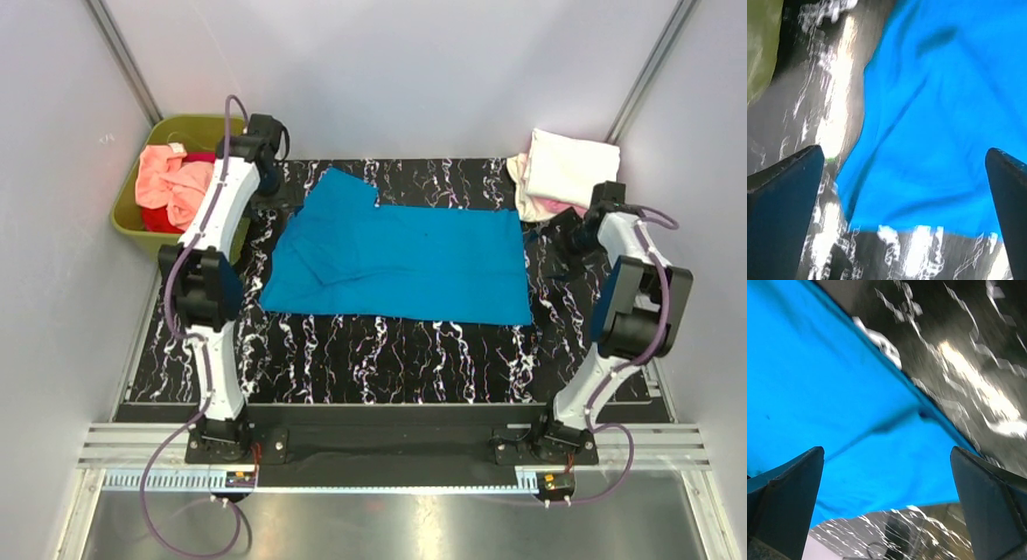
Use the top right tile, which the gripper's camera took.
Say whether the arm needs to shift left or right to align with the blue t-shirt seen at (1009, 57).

right

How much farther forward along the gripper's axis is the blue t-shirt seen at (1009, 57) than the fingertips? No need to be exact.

0.13 metres

